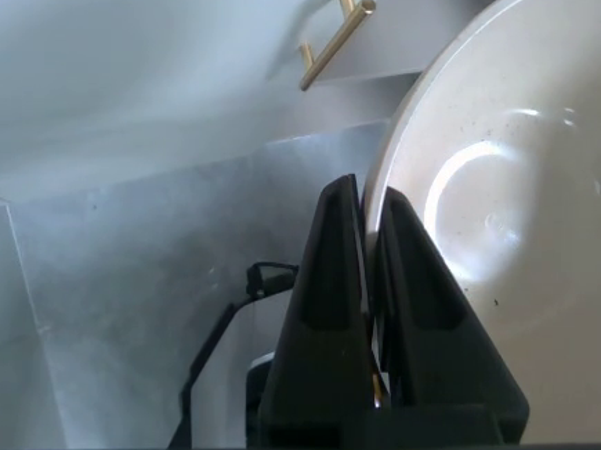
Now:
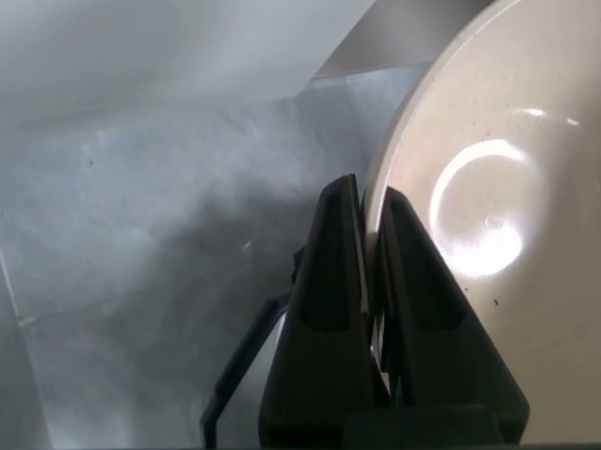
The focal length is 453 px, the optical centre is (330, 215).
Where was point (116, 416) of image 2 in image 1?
[111, 404]
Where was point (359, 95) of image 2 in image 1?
[302, 151]
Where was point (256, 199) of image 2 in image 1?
[222, 232]
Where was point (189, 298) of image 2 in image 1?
[170, 310]
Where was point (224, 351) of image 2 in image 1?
[197, 352]
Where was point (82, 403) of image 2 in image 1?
[84, 394]
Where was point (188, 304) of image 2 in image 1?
[169, 314]
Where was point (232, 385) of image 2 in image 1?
[201, 366]
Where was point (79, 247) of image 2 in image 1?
[85, 271]
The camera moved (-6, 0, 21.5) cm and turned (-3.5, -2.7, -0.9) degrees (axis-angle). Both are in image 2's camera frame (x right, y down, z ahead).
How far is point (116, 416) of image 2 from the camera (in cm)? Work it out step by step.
In image 1: (111, 404)
Lens distortion: small
With the camera's turn undone = (111, 404) rotated by (3.5, 2.7, 0.9) degrees = (139, 366)
Parallax in y = 366 - 416 = -50 px
Pixels from centre = 366 - 215 = 151 px
Depth = (focal length * move down - pixels from centre * move ahead) / parallax = (453 * 0 - 151 * 21.5) / (-50) = (0 - 3246.5) / (-50) = -3246.5 / (-50) = 64.9 cm
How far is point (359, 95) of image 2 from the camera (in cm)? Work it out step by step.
In image 1: (302, 151)
Lens distortion: small
With the camera's turn undone = (302, 151) rotated by (3.5, 2.7, 0.9) degrees = (324, 122)
Parallax in x = 324 - 359 = -35 px
Pixels from centre = 324 - 330 = -6 px
Depth = (focal length * move right - pixels from centre * move ahead) / parallax = (453 * (-6) - (-6) * 21.5) / (-35) = (-2718 - (-129)) / (-35) = -2589 / (-35) = 74.0 cm
